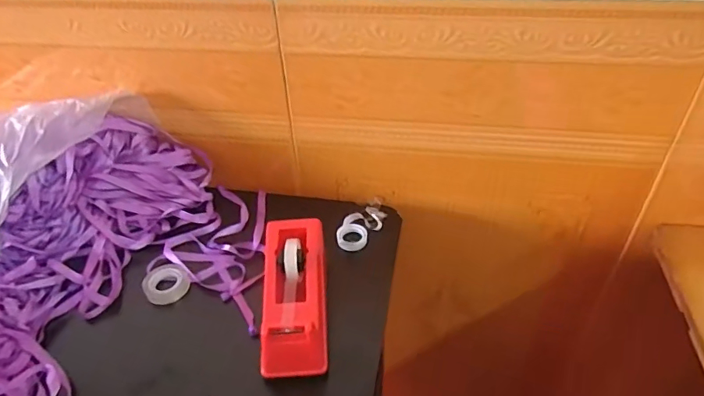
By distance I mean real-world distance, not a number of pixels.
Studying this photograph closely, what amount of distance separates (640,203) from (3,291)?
75.0 centimetres

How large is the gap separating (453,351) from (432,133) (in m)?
0.448

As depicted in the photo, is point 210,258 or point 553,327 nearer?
point 210,258

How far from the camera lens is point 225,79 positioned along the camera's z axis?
1.930 feet

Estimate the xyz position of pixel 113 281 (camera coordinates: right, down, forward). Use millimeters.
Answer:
(-271, 95, 536)

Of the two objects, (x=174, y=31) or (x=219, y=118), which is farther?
(x=219, y=118)

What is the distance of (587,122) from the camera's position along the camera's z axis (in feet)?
1.773

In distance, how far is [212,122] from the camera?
0.647 metres

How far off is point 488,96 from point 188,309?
419 mm

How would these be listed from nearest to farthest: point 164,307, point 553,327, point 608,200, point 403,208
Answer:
point 164,307, point 608,200, point 403,208, point 553,327

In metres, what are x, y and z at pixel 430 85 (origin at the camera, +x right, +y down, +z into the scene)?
(0.091, -0.131, 0.550)

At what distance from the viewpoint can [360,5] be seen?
19.60 inches

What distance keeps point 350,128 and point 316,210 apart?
16.4cm

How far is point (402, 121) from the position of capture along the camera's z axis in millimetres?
593

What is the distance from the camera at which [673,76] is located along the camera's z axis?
1.613 feet

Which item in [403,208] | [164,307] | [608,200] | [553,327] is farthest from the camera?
[553,327]

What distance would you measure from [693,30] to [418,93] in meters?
0.277

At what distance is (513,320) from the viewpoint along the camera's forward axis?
0.822 metres

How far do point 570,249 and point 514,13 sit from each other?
0.357 m

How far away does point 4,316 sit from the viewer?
486 mm

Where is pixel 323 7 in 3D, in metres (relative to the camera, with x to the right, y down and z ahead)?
(-0.031, -0.206, 0.508)

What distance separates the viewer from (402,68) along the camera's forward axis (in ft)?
1.777
